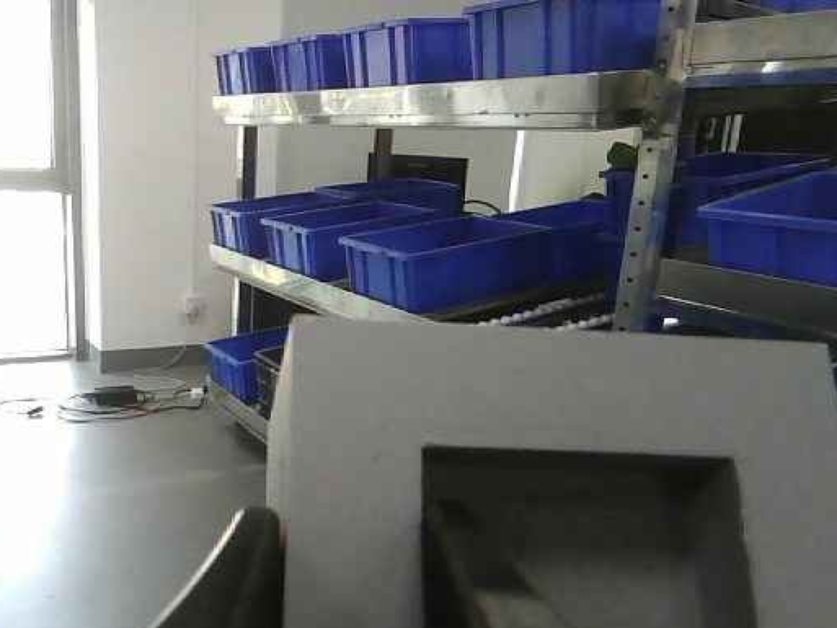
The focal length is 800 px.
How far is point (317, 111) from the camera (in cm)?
229.9
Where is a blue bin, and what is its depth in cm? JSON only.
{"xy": [439, 265], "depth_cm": 196.0}
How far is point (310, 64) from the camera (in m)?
2.272
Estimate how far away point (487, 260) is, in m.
2.038
